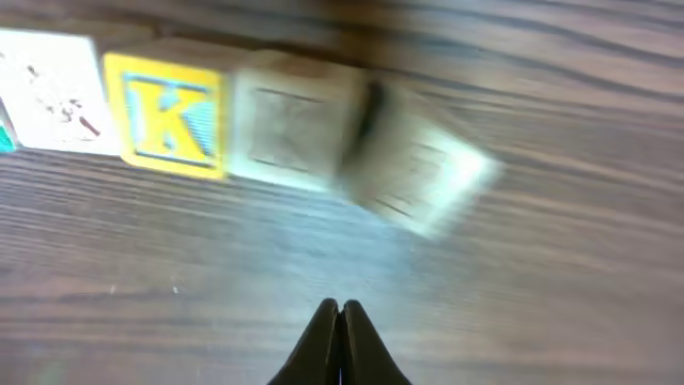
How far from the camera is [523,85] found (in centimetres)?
10.5

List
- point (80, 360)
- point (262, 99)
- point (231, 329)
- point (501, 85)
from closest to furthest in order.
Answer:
1. point (262, 99)
2. point (501, 85)
3. point (231, 329)
4. point (80, 360)

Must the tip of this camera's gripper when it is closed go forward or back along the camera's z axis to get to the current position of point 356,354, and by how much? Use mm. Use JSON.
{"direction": "back", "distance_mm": 32}

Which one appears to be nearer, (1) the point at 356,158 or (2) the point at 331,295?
(1) the point at 356,158

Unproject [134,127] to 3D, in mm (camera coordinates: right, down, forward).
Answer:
(-53, -16, 89)

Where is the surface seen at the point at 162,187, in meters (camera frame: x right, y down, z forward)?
(-0.068, -0.001, 0.134)

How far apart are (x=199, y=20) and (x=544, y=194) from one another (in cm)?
12.8

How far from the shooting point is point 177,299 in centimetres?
16.6

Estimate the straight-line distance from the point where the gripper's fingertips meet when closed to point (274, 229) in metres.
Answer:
0.06

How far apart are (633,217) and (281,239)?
13.2 cm

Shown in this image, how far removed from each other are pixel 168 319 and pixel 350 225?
11.1 cm

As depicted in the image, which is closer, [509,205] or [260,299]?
[509,205]

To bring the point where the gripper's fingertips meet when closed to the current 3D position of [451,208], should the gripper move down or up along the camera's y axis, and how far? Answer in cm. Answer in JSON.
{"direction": "up", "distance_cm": 3.0}

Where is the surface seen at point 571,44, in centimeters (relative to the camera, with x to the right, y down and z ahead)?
(6.7, -4.2, 9.8)

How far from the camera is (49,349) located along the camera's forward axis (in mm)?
195

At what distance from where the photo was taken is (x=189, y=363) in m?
0.19

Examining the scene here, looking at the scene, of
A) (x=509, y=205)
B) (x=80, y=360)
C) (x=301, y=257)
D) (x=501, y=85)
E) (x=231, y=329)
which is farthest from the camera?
(x=80, y=360)

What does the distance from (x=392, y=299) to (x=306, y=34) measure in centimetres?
11.3

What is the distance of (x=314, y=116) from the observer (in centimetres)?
8.4

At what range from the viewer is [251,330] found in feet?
0.57

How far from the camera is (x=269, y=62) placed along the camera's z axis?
9.1 cm

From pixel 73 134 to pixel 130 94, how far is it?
0.02 meters

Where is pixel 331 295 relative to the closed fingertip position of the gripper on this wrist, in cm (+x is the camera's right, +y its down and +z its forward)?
(-0.3, 1.2, 6.2)

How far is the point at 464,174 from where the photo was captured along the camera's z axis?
0.09 metres

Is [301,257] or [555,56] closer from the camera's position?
[555,56]

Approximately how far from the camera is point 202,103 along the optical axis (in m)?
0.09

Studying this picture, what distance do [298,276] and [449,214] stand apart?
0.265ft
